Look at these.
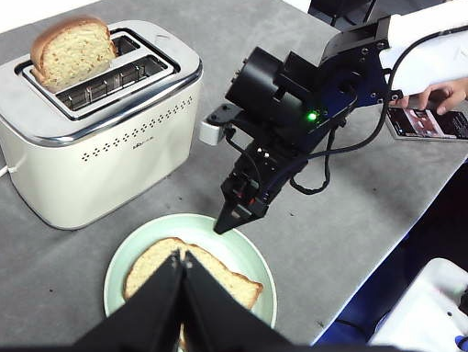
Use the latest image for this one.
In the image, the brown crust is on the left.
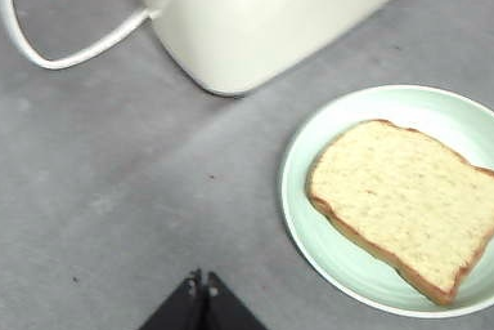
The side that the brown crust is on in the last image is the right.
